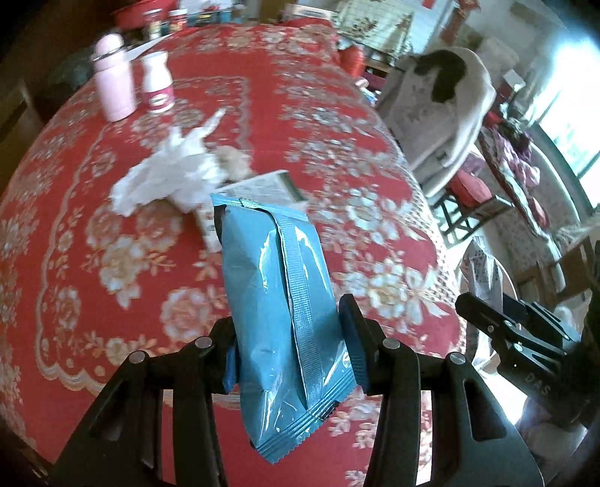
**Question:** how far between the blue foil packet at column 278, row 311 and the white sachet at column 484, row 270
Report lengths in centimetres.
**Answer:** 15.9cm

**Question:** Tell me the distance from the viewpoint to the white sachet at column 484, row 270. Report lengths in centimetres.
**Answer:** 13.4cm

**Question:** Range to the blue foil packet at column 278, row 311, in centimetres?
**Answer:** 8.8cm

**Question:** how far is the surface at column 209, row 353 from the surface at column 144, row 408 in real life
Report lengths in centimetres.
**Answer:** 3.2cm

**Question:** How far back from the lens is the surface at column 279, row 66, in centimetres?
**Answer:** 46.2cm

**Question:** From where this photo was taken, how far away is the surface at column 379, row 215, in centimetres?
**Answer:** 27.6cm

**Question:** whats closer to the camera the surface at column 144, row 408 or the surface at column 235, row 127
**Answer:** The surface at column 144, row 408

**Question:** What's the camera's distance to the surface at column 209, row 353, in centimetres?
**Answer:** 7.1cm

